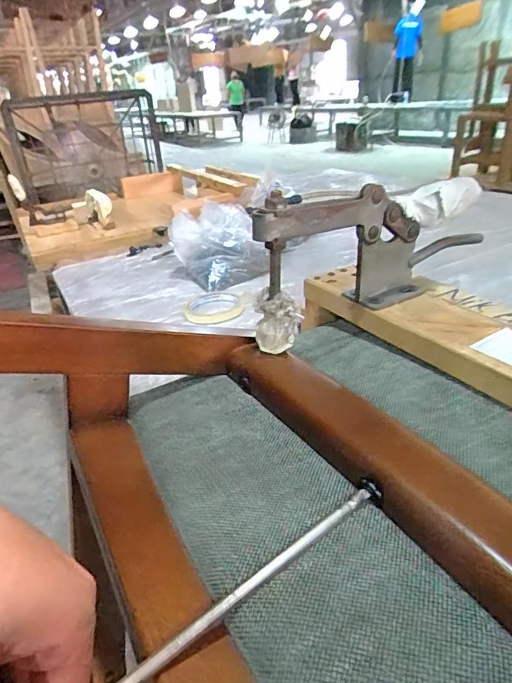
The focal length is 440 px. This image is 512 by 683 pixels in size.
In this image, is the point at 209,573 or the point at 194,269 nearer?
the point at 209,573

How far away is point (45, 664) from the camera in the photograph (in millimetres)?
173

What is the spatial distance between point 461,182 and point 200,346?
0.966 ft

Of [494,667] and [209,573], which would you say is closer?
[494,667]

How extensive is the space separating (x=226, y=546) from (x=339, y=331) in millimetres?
270

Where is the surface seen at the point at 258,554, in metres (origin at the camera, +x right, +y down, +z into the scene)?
(0.001, 0.112, 0.233)

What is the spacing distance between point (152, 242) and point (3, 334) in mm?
768

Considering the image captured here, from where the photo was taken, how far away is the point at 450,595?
0.208 metres

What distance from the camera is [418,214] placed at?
41.7cm

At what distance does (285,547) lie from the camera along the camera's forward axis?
0.234 meters

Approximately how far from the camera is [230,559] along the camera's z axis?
23.4 cm

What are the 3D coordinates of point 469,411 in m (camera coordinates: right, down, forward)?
(0.154, 0.051, 0.319)

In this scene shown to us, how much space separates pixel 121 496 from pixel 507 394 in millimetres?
281

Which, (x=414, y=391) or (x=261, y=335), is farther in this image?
(x=261, y=335)

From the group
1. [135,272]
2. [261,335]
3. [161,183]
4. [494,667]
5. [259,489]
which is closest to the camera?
[494,667]

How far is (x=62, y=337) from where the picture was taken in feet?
1.051

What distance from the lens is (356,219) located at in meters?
0.376

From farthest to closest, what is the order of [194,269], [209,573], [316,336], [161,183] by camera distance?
[161,183] > [194,269] > [316,336] > [209,573]

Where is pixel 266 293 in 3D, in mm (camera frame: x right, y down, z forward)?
(9, -41, 378)

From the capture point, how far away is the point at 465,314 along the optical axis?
1.312 ft

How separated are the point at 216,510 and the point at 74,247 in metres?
0.900

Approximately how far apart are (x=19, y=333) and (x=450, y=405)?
12.34 inches

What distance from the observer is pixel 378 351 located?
16.03 inches
